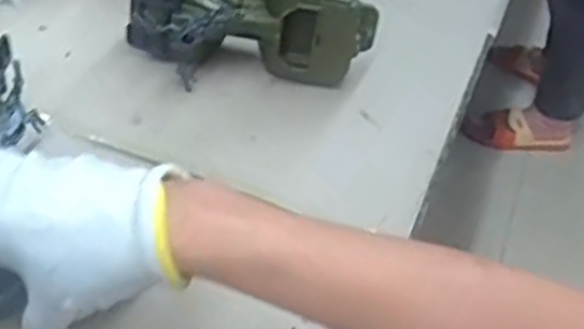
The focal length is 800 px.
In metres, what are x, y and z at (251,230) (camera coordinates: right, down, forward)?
(-0.019, 0.030, 0.372)

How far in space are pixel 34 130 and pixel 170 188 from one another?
19.7cm

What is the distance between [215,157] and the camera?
57.5 cm

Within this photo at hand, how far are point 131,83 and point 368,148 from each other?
7.36 inches

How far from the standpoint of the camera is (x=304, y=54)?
25.05 inches

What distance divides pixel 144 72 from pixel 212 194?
26.9 cm

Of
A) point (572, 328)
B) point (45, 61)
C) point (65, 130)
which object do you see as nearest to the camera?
point (572, 328)

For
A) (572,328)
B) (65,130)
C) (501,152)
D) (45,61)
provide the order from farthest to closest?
(501,152), (45,61), (65,130), (572,328)

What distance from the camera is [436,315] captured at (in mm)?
363

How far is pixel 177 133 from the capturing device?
582 millimetres

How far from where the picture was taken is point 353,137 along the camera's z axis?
61.0 centimetres

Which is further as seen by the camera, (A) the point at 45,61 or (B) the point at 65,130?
(A) the point at 45,61

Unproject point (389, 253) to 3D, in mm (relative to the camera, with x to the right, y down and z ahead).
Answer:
(44, 40, 372)

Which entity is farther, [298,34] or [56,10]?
[56,10]

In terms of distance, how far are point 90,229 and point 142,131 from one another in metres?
0.216

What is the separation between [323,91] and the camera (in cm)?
64.4

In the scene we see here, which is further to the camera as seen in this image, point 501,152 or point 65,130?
point 501,152

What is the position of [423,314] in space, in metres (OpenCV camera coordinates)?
(0.057, 0.066, 0.363)

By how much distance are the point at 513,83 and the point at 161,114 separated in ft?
4.981

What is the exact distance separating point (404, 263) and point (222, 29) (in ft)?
0.967

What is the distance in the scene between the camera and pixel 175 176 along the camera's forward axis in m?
0.398

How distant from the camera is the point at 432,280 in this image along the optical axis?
0.366 metres

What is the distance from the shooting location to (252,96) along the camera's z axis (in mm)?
629
